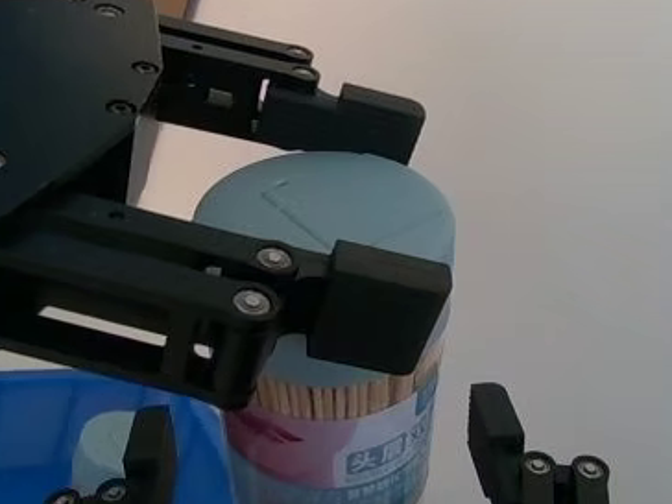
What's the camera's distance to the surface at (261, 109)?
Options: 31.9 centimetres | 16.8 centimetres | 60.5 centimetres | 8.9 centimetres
16.8 centimetres
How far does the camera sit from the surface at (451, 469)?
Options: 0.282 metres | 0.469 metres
0.469 metres
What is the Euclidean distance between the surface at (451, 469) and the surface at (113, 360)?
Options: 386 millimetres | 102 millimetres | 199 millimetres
386 millimetres
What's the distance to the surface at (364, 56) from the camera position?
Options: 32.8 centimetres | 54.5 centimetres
54.5 centimetres
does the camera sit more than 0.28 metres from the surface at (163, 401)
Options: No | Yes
Yes
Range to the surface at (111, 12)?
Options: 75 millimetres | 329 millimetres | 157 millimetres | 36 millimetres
157 millimetres
